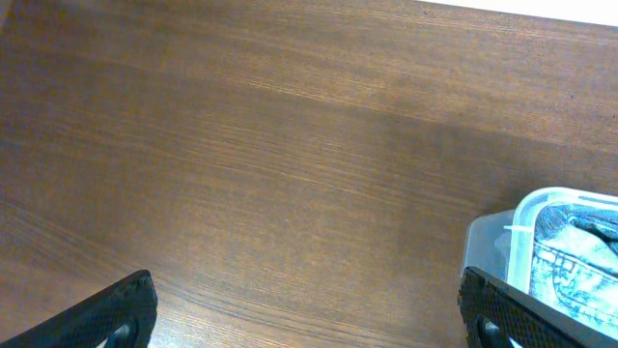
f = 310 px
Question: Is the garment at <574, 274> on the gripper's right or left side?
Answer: Confirmed: right.

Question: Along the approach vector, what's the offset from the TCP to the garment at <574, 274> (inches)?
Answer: About 3.7 in.

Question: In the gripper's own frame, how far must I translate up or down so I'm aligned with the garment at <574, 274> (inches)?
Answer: Move the gripper 3.4 in down.

